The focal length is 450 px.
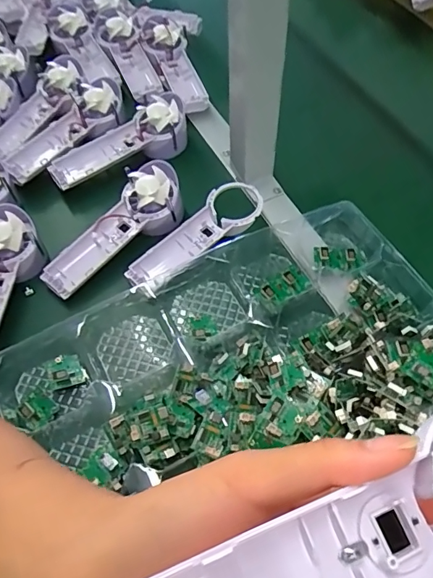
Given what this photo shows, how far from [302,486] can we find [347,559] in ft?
0.097

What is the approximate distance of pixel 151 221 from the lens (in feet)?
1.631

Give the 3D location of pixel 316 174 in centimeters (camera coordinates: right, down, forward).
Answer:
(16.5, -18.5, 75.6)

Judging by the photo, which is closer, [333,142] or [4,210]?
[4,210]

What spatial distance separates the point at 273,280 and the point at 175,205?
0.138 meters

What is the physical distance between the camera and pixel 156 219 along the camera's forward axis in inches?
19.61

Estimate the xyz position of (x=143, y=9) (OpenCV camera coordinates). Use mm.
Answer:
(-105, -404, 706)

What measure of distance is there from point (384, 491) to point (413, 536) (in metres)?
0.018

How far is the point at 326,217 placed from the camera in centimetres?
50.2

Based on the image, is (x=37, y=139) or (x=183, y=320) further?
(x=37, y=139)

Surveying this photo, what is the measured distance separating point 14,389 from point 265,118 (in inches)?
14.79

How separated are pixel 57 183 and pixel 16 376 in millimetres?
230

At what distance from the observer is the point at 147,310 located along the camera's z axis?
449 millimetres

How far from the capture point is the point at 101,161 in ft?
1.868

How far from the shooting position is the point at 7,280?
1.496 ft

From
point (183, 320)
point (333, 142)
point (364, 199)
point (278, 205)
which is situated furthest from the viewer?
point (364, 199)

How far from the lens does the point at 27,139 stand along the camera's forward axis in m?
0.573

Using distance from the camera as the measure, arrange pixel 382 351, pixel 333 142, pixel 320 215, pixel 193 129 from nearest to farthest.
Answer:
1. pixel 382 351
2. pixel 320 215
3. pixel 193 129
4. pixel 333 142

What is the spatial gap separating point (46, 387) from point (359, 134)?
58.2 centimetres

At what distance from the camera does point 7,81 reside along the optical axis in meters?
0.597

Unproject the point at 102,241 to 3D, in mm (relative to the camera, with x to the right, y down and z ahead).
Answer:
(-121, -50, 497)

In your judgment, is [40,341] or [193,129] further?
[193,129]

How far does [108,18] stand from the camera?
2.209 ft
